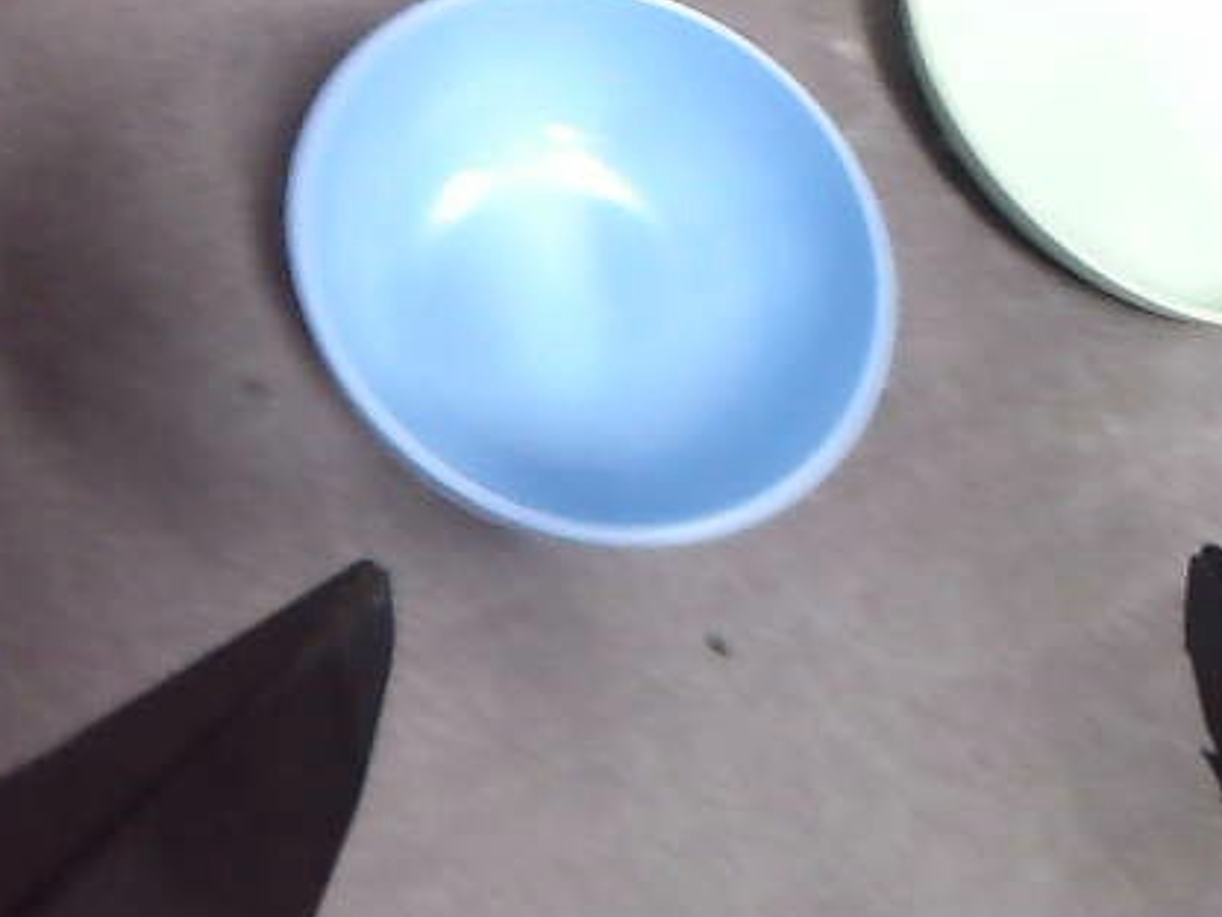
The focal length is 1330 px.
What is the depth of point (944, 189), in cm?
41.6
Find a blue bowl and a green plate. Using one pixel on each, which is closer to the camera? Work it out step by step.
Blue bowl: pixel (591, 271), depth ≈ 34.6 cm
Green plate: pixel (1161, 77), depth ≈ 47.3 cm
Comparison: 34.6 < 47.3
Answer: blue bowl
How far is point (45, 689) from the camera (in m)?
0.268
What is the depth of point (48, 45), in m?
0.320
